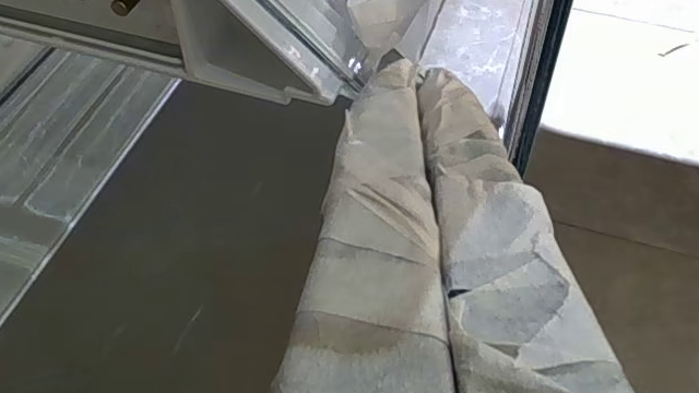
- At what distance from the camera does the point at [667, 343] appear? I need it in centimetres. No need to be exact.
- 111 centimetres
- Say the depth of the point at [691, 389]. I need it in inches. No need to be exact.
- 42 inches
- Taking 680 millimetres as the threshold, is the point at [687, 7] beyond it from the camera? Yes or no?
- Yes
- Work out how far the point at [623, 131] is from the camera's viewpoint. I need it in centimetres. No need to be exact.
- 140 centimetres
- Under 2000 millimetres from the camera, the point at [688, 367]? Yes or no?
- Yes
